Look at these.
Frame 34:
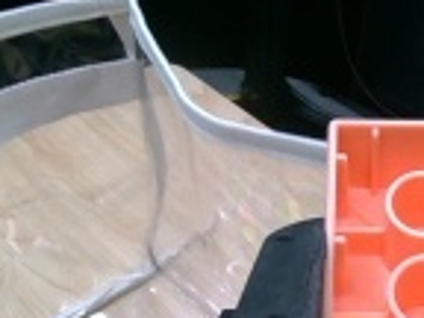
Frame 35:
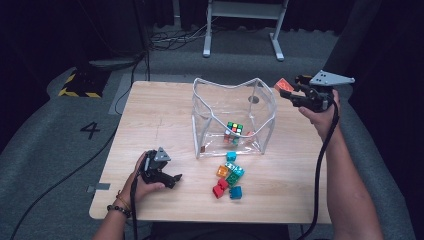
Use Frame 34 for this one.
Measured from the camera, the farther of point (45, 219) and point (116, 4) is point (45, 219).
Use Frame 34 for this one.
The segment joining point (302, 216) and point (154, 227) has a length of 13.2 cm.
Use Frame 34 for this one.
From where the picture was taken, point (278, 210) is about 52.5 cm away.
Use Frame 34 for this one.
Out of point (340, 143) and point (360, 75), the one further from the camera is point (360, 75).
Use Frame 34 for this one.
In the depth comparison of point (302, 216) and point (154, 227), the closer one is point (154, 227).
